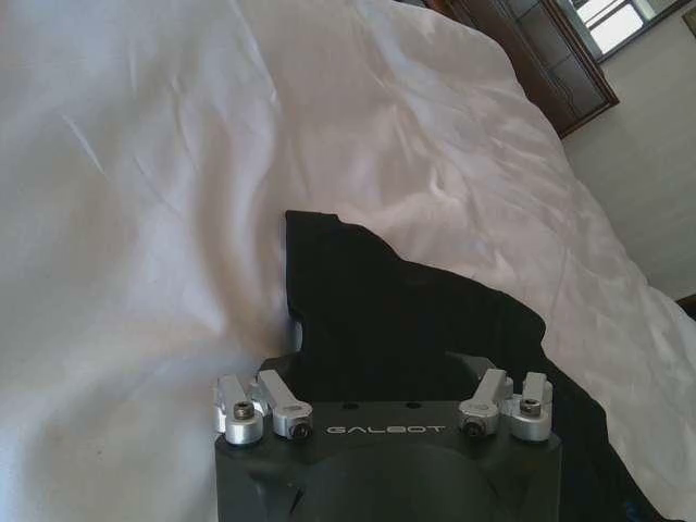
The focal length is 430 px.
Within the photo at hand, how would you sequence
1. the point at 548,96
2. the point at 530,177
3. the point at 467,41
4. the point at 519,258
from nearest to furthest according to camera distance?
the point at 519,258 < the point at 530,177 < the point at 467,41 < the point at 548,96

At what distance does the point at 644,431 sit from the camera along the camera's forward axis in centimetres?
53.5

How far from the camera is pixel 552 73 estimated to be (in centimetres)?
256.0

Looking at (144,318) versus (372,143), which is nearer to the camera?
(144,318)

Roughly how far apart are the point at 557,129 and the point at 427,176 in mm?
2660

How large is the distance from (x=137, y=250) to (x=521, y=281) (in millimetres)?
396

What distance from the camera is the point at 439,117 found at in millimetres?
574

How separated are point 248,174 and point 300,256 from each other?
0.052 metres

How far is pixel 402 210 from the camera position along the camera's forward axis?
33.7 cm

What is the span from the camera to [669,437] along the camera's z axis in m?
0.619

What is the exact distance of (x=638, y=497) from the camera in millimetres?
402

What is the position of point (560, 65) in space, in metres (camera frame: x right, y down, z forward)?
(1.254, -1.198, 2.530)

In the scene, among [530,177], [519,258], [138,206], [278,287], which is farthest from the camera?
[530,177]

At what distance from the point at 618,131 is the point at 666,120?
26.8 cm

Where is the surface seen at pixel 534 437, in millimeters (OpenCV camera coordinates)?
(54, 50, 125)

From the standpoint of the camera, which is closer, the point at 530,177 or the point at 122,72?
the point at 122,72

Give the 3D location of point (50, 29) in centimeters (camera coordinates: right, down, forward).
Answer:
(-11.5, -9.1, 16.3)

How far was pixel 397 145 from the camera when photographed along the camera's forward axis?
1.295ft

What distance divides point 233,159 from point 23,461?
0.520ft

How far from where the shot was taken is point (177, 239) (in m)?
0.179

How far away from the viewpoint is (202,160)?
20.9cm

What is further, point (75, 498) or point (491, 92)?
point (491, 92)

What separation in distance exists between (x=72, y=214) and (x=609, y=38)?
3.454m
